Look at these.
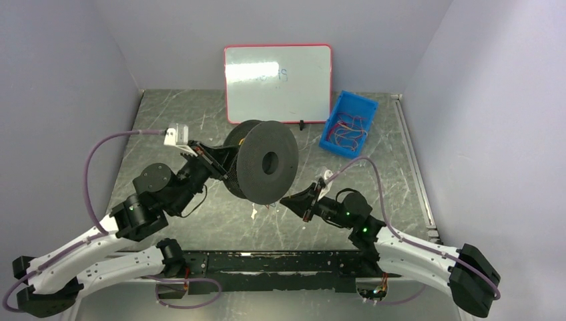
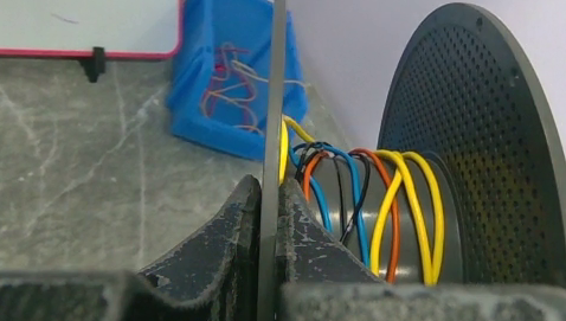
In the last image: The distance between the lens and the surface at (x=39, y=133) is 54 centimeters.
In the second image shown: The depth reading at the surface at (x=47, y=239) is 49 centimeters.
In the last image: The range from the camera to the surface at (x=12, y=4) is 53 centimeters.
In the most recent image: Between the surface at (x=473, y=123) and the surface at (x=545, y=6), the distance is 64 centimeters.
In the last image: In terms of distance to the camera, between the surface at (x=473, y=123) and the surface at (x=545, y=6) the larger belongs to the surface at (x=545, y=6).
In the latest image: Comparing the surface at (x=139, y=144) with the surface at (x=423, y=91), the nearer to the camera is the surface at (x=423, y=91).
